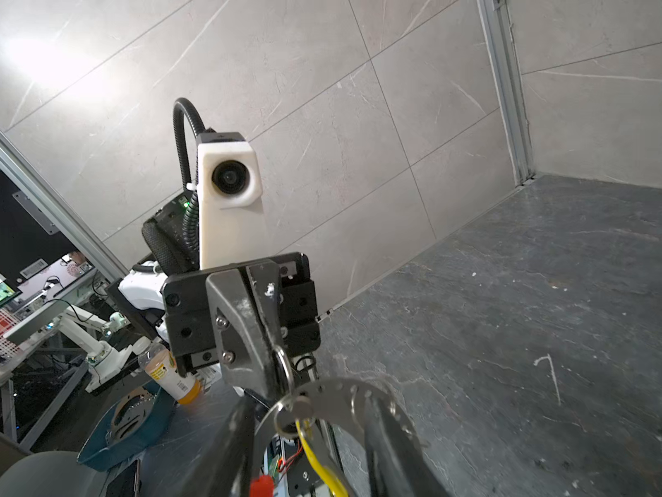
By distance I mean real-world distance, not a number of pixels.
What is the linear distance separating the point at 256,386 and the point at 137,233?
647 mm

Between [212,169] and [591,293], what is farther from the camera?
[591,293]

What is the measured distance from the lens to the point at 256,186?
16.6 cm

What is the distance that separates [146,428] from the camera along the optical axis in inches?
24.47

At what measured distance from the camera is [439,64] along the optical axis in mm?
681

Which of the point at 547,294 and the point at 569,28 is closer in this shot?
the point at 547,294

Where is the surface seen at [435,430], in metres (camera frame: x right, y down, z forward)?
(0.145, 0.240, 0.405)

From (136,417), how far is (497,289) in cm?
90.1

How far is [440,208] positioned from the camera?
31.62 inches

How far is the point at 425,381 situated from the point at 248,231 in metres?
0.41

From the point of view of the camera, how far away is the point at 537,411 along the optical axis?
0.37 m

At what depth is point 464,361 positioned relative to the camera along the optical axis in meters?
0.46

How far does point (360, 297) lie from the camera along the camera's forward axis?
70.7 cm

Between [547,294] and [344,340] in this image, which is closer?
[547,294]

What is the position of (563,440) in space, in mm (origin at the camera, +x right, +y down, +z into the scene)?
(263, 204, 340)

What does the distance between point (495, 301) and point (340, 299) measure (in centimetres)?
39.8

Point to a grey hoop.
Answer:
(343, 389)

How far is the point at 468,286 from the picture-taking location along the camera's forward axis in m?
0.58
